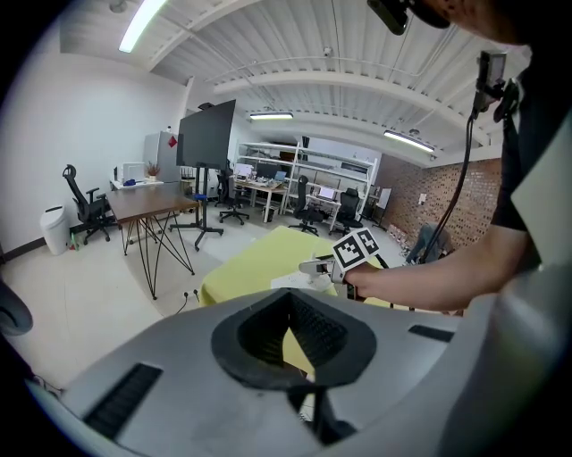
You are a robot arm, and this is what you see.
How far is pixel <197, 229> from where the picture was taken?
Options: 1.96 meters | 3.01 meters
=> 1.96 meters
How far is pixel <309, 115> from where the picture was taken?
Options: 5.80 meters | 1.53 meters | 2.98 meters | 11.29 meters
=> 2.98 meters
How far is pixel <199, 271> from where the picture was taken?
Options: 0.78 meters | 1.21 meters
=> 1.21 meters
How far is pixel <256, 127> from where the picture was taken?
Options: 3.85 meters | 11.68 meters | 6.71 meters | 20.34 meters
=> 3.85 meters
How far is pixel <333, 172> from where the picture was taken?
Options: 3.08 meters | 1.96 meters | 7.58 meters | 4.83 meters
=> 3.08 meters
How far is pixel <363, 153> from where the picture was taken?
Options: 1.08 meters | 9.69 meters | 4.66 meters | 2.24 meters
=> 4.66 meters
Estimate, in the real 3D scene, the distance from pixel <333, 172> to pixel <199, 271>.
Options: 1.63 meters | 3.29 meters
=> 3.29 meters
